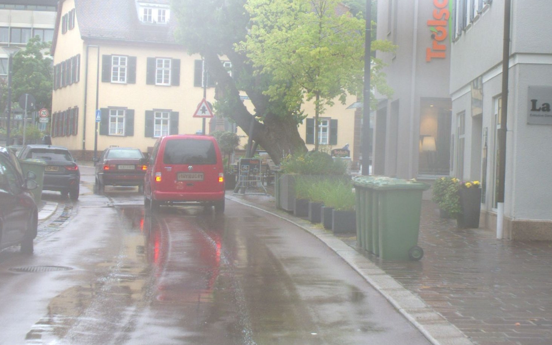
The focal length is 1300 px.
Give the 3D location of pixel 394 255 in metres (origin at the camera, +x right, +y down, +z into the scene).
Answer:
(1.60, 1.11, 17.49)

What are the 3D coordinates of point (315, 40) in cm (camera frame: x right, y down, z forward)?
(93, -303, 3005)

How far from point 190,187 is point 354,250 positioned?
11.0 m

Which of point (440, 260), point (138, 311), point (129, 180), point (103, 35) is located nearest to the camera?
point (138, 311)

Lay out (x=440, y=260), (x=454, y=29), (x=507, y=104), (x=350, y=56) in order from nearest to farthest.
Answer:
1. (x=440, y=260)
2. (x=507, y=104)
3. (x=350, y=56)
4. (x=454, y=29)

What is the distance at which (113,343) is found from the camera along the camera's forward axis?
405 inches

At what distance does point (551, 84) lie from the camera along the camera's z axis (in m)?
21.4

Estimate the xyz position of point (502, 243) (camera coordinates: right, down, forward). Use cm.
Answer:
(360, 113, 2073)

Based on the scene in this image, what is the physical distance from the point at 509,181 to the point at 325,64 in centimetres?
674

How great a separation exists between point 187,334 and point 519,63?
1253cm

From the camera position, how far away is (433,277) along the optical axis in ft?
50.3

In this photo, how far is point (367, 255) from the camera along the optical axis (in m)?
18.3

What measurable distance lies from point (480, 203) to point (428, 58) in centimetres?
1404

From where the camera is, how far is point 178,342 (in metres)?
10.1

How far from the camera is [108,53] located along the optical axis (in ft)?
247

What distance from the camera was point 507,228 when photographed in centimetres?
2173

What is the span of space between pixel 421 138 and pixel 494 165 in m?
9.80

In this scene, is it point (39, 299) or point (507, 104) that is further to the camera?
point (507, 104)

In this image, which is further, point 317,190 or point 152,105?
point 152,105

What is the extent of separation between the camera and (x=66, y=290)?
13.7 m

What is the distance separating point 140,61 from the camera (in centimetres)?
7586

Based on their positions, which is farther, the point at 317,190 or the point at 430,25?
the point at 430,25

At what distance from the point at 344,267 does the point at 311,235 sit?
615 cm
